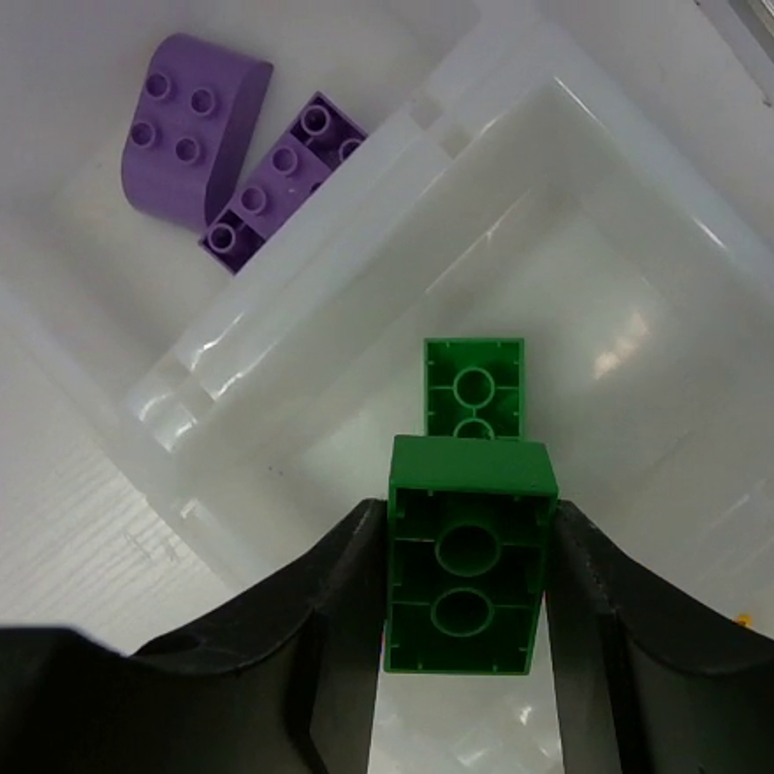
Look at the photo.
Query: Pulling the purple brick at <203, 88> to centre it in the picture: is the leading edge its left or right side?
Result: right
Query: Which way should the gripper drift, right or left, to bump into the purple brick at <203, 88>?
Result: left
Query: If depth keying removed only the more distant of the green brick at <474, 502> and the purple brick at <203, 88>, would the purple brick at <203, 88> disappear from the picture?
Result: yes
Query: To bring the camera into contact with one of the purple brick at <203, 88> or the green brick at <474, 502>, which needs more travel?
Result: the purple brick
